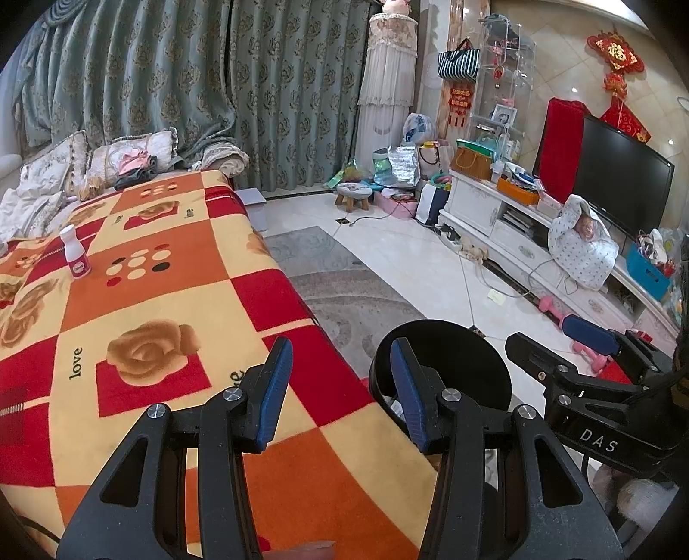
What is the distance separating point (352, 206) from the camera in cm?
208.8

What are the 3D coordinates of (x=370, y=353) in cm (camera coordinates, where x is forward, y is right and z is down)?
(105.9, 11.8, 29.1)

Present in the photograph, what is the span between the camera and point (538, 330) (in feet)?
3.870

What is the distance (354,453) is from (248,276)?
0.332m

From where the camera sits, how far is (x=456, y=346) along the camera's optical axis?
0.405m

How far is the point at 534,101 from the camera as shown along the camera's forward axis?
1.194 m

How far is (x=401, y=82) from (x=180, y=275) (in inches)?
98.99

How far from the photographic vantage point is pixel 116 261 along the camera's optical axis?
0.432 m

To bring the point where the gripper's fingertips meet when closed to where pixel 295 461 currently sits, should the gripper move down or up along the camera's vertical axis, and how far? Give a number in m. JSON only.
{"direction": "down", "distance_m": 0.143}

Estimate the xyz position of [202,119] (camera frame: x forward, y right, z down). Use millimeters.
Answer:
(1499, -1030, -1197)

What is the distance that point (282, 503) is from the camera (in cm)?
17.9

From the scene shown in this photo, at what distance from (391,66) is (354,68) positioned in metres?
0.370

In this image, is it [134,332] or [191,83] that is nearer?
[134,332]

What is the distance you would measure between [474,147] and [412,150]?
0.625m

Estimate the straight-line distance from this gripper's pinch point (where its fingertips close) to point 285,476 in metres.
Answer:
0.178

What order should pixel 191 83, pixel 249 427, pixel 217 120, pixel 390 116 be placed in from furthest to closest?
pixel 390 116
pixel 217 120
pixel 191 83
pixel 249 427

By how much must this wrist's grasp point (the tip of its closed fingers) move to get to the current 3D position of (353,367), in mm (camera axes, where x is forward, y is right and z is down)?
(862, 48, 295)

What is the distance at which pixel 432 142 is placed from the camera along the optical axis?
1.930m

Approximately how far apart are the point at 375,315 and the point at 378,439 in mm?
1005

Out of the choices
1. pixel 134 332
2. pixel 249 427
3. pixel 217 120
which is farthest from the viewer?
pixel 217 120

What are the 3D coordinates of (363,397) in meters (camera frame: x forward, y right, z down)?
(0.288, 0.026, 0.134)

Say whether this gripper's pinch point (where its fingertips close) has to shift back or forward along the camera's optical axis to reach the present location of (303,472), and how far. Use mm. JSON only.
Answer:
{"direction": "forward", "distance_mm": 78}

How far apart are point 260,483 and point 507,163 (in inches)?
77.78

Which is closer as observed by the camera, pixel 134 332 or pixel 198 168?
pixel 134 332

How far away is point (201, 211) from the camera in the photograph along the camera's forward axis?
64.6cm

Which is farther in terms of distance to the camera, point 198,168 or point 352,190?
point 352,190

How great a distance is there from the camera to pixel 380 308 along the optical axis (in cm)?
129.0
